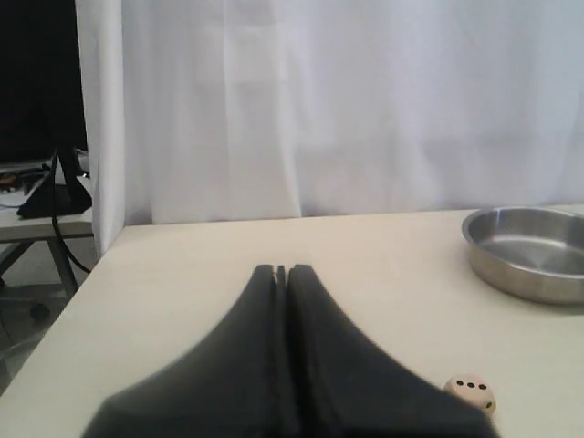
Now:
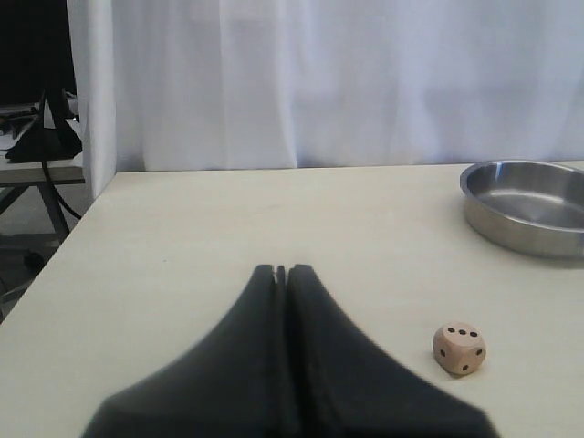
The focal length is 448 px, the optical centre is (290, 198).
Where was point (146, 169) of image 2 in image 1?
[153, 222]
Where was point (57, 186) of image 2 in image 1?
[65, 240]
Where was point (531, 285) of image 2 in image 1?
[539, 333]
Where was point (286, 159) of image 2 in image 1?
[290, 209]
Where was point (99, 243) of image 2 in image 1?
[106, 298]
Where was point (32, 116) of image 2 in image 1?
[43, 172]
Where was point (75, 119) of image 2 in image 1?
[85, 175]
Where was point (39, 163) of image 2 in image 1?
[49, 219]
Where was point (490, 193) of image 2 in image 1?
[493, 240]
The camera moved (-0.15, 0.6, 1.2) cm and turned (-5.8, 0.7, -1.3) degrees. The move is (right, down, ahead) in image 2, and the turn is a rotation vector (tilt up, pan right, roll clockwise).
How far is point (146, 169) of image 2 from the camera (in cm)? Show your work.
Match in image 1: (153, 222)
Lens distortion: small
With the camera's turn undone = (153, 222) rotated by (5.8, -0.7, 1.3) degrees = (147, 173)
Shift in y = 173 − 169 = 4 px, too small to triangulate
Estimated depth ≈ 71.8 cm
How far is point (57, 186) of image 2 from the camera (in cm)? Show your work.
Match in image 1: (65, 240)
Lens distortion: small
With the camera's turn undone = (65, 240) rotated by (5.8, -0.7, 1.3) degrees = (59, 189)
Shift in y = 189 − 186 = 3 px, too small to triangulate
Estimated depth ≈ 79.2 cm
